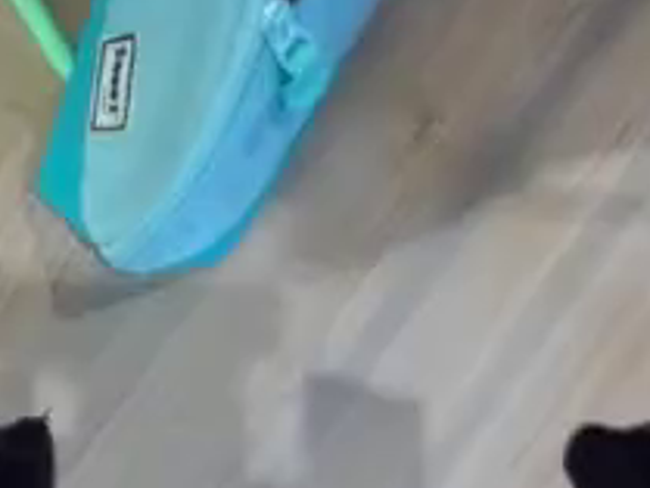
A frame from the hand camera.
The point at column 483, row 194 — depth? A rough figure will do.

about 46 centimetres

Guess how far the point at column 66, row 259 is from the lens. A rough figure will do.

about 42 centimetres

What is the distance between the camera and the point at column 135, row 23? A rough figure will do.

about 39 centimetres

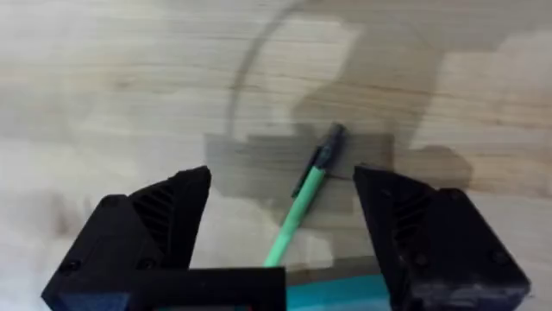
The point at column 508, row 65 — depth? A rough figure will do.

about 19 centimetres

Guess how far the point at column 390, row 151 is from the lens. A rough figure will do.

about 22 centimetres

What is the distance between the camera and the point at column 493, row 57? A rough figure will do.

about 19 centimetres

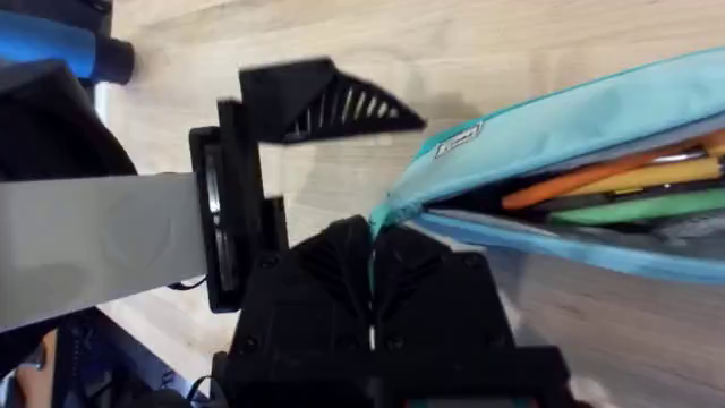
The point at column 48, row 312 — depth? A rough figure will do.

about 16 centimetres

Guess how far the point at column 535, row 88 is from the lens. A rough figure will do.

about 28 centimetres

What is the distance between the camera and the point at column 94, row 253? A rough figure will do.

about 18 centimetres

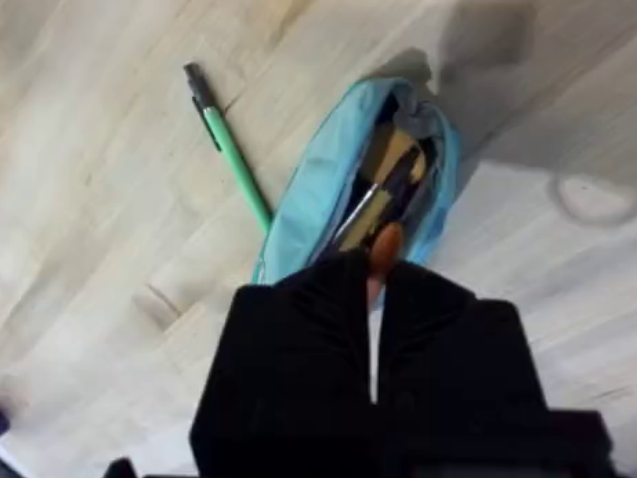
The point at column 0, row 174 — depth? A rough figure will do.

about 52 centimetres

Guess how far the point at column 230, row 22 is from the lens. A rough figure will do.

about 34 centimetres

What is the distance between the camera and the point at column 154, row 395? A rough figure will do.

about 61 centimetres

